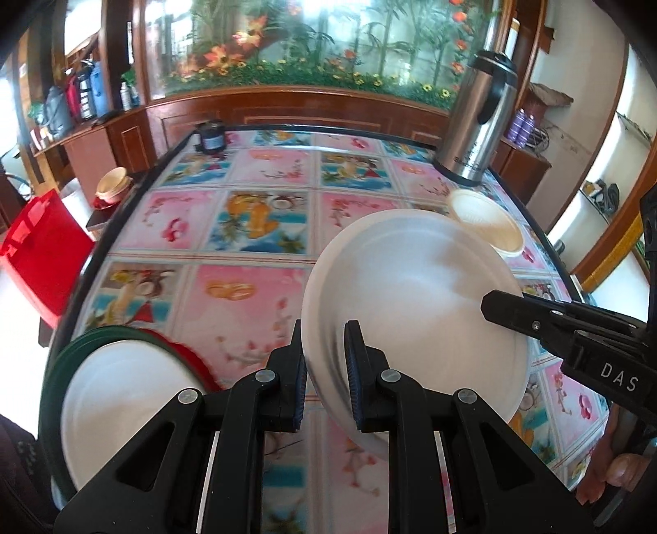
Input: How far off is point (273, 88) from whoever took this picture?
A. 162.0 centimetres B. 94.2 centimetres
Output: B
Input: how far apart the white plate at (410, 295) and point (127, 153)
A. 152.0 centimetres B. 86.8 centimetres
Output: A
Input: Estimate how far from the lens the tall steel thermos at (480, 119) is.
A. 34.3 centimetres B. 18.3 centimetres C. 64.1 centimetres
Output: A
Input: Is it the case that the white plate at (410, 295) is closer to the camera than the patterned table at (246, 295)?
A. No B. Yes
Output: B
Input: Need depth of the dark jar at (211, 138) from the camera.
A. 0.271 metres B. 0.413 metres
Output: B
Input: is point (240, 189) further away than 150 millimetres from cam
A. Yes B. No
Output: A
